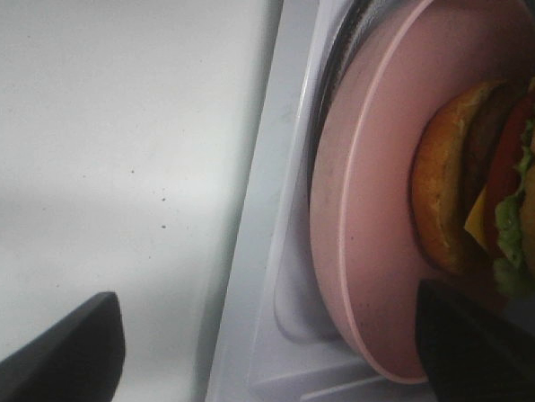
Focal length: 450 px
To get the burger to the pink plate near [438, 47], which way does it have to go in the frame: down or up? Up
Can you confirm whether the burger is to the right of the gripper? Yes or no? Yes
Can you tell me which way the gripper should slide sideways to avoid the pink plate near [438, 47]? Left
